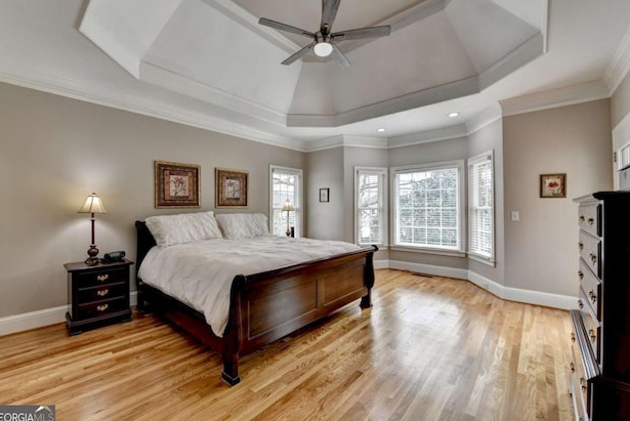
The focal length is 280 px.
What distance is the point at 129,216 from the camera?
3.69 m

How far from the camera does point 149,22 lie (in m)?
2.91

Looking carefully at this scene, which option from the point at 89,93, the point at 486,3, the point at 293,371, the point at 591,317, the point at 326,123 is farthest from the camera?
the point at 326,123

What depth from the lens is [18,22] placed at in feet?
7.60

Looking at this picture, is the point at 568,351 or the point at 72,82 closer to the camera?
the point at 568,351

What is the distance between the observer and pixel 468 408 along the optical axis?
72.3 inches

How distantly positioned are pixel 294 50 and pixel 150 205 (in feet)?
9.73

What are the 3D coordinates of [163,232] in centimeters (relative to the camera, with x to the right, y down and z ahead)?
(-187, 26, 347)

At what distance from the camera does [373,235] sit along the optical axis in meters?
5.79

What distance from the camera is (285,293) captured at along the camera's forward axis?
2540 mm

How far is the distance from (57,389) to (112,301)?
3.98ft

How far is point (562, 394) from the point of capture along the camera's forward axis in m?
1.94

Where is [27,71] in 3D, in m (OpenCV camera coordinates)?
(-2.99, -1.45, 2.92)

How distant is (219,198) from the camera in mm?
4645

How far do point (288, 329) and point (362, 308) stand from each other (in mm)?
1333

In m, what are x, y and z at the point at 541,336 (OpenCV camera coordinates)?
(2.27, 1.26, 2.79)

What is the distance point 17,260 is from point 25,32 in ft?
7.27

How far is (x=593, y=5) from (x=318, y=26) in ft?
8.47

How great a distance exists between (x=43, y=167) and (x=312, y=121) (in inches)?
145

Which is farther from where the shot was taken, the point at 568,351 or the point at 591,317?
the point at 568,351

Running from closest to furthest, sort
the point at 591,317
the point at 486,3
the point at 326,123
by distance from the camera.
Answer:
the point at 591,317, the point at 486,3, the point at 326,123

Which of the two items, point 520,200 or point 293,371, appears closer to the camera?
point 293,371

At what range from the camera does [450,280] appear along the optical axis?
15.9ft
